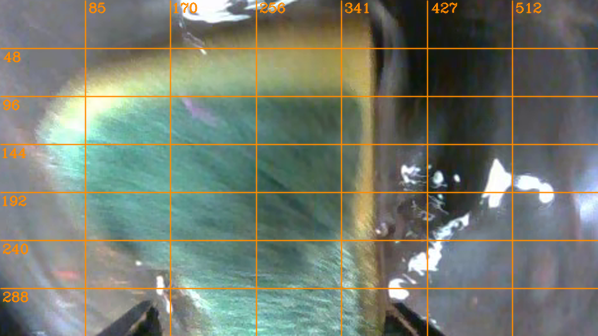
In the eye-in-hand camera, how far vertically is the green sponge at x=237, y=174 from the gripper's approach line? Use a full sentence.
The vertical component of the green sponge at x=237, y=174's offset from the gripper axis, in the wrist image, is 4.0cm up.
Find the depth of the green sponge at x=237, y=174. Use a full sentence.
Relative to the camera, the green sponge at x=237, y=174 sits at a depth of 7.4cm.
